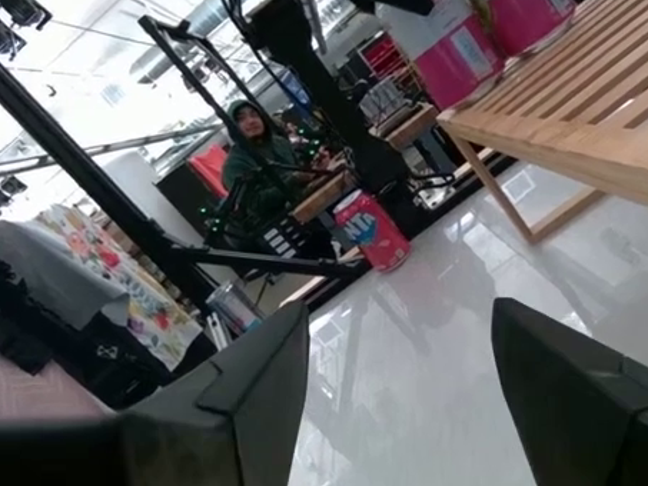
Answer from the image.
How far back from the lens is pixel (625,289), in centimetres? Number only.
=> 33.3
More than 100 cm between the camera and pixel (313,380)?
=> No
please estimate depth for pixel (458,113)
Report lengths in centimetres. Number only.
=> 40.0
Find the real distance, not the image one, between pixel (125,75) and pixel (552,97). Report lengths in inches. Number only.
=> 197.2
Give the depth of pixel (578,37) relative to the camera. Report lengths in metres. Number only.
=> 0.320
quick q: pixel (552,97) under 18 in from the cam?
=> Yes
